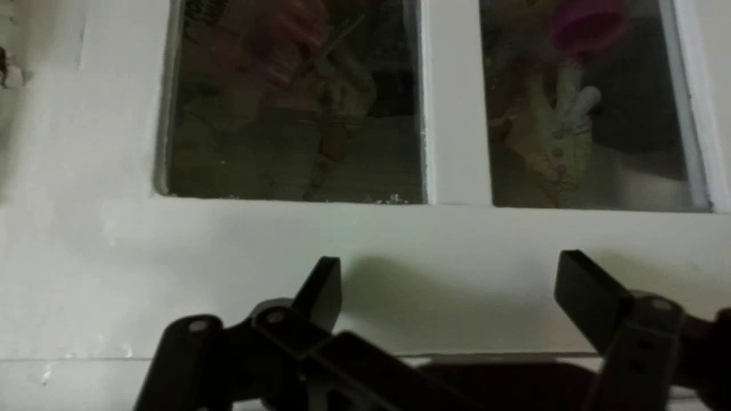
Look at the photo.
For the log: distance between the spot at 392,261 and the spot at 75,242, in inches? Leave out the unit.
4.9
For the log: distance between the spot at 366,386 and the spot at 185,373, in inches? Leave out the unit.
1.5
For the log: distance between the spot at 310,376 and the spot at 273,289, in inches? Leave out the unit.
3.0
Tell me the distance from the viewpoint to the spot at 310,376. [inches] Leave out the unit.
3.7
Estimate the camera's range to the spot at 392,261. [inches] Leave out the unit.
6.9
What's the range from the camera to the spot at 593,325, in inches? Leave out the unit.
5.3
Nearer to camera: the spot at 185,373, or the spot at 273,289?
spot at 185,373
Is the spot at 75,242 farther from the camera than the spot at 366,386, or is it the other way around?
spot at 75,242
